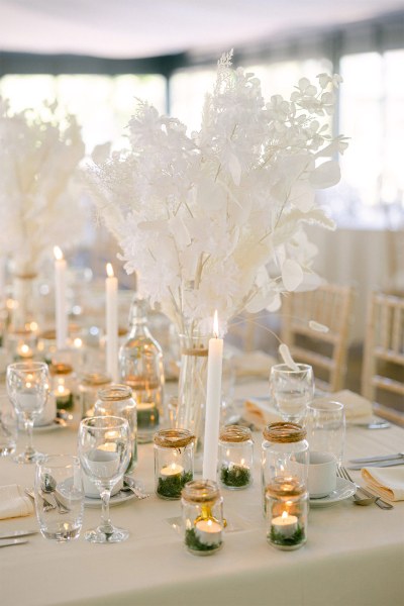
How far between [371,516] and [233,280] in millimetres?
497

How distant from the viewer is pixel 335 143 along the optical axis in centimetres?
169

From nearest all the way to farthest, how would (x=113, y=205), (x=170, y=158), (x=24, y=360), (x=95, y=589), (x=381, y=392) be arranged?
(x=95, y=589), (x=170, y=158), (x=113, y=205), (x=24, y=360), (x=381, y=392)

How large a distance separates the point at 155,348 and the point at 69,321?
123 centimetres

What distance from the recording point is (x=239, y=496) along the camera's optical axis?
1.62 metres

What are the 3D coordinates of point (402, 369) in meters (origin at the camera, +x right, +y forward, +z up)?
(1.36, 5.83, -0.45)

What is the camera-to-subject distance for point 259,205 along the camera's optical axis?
5.40ft

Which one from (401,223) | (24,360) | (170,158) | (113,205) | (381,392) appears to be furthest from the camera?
(401,223)

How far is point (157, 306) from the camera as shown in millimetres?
2094

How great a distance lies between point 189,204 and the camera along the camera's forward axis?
5.61 feet

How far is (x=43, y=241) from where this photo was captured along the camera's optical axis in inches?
113

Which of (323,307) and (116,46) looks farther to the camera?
(116,46)

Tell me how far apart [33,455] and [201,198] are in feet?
2.22

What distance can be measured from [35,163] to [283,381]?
1.30 metres

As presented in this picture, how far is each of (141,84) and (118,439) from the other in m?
11.3

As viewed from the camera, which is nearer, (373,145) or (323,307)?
(323,307)

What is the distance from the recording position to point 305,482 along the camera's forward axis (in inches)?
57.9

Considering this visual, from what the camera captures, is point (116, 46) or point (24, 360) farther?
point (116, 46)

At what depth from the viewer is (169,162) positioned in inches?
63.3

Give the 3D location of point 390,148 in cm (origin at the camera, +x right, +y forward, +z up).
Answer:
(188, 862, 154)

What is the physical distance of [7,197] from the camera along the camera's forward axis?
2.77 metres

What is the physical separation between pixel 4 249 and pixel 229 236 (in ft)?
4.69

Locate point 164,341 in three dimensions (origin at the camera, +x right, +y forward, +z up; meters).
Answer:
(-0.12, 2.82, -0.13)
